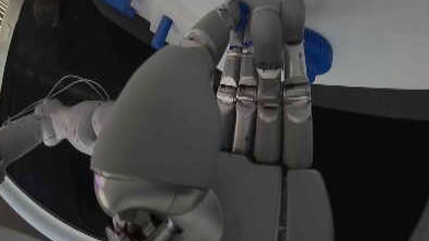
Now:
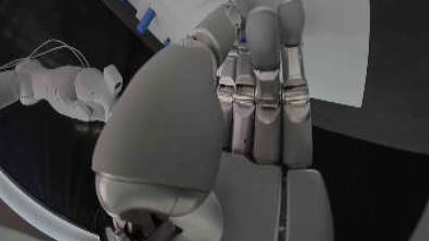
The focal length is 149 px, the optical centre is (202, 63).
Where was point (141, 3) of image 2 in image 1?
[153, 12]
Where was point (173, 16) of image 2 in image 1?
[196, 19]
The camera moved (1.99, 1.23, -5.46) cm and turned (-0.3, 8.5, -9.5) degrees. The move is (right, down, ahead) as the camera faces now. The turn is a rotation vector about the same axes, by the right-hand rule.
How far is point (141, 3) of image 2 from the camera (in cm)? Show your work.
Same point in image 1: (153, 12)
Lens distortion: too large to triangulate
Depth ≈ 27.9 cm
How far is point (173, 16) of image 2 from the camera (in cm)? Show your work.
Same point in image 1: (196, 19)
Lens distortion: too large to triangulate
Depth ≈ 23.1 cm
